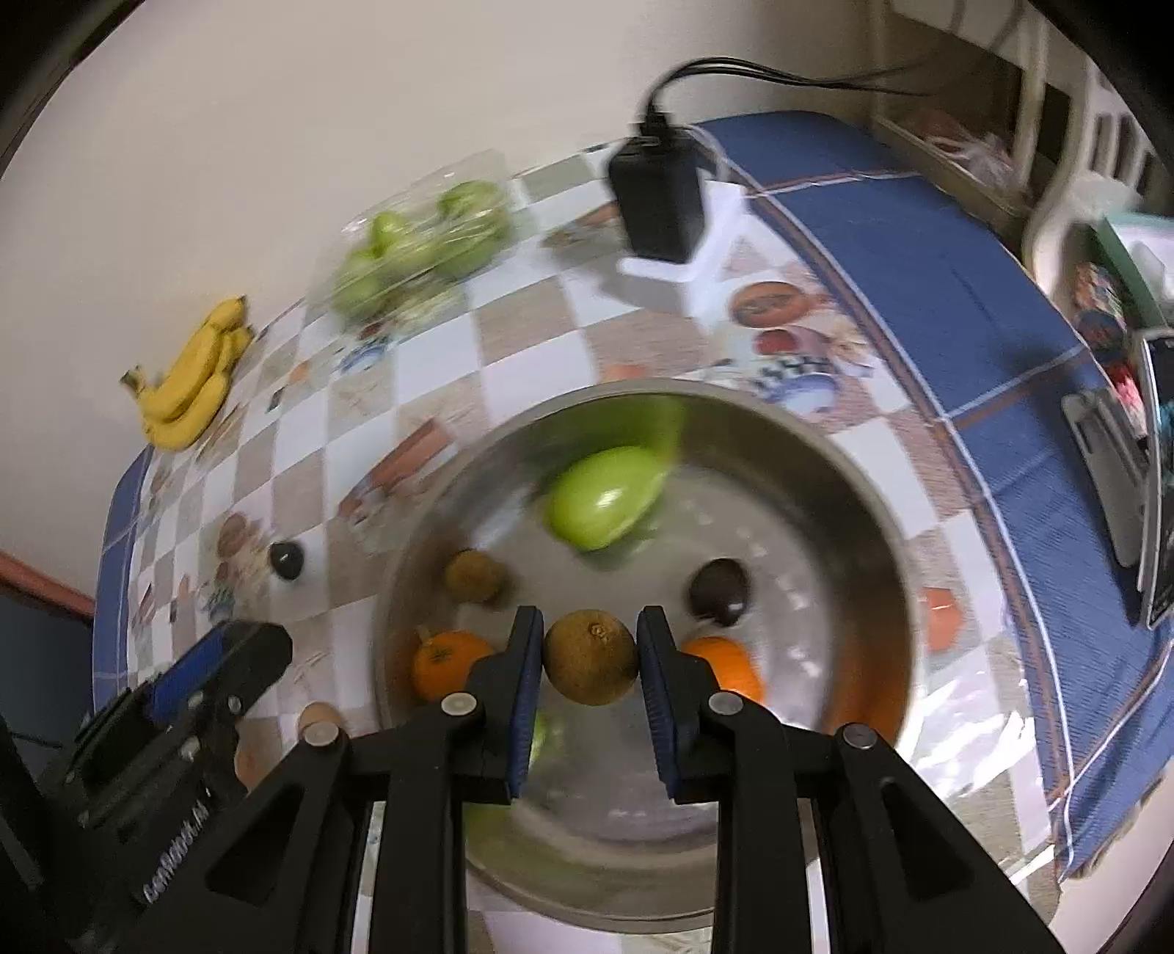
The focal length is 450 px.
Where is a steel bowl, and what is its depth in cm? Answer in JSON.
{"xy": [593, 846], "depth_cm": 15.5}
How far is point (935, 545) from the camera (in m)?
0.158
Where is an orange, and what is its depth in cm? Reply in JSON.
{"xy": [735, 674], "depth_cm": 13.8}
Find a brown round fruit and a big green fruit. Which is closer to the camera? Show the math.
Brown round fruit: at (588, 650), depth ≈ 10.7 cm
Big green fruit: at (596, 501), depth ≈ 18.2 cm
Comparison: 10.7 < 18.2
Closer: brown round fruit
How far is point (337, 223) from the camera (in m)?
0.351
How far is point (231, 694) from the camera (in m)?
0.095
